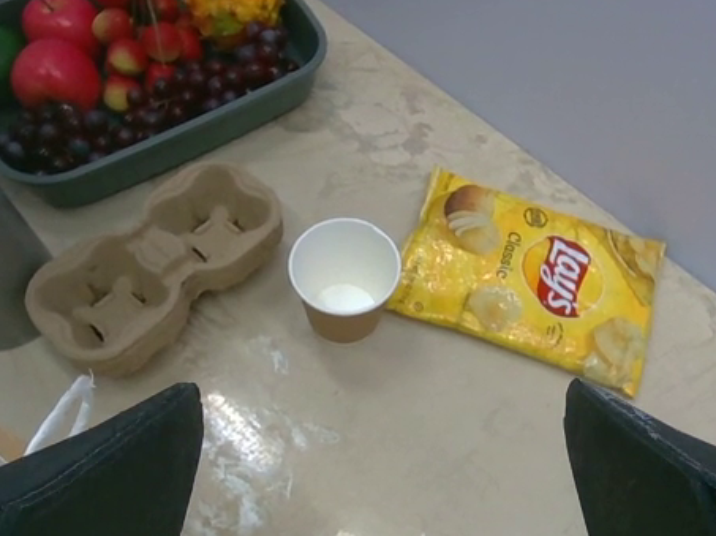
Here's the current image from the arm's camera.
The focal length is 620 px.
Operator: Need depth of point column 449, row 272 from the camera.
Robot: The camera is 57.4 cm from point column 449, row 272.
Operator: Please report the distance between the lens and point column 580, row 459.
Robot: It's roughly 13.2 cm from the lens.
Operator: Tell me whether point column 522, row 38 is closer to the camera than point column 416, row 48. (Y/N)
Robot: Y
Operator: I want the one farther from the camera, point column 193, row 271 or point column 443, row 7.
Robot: Point column 443, row 7, I'd say.
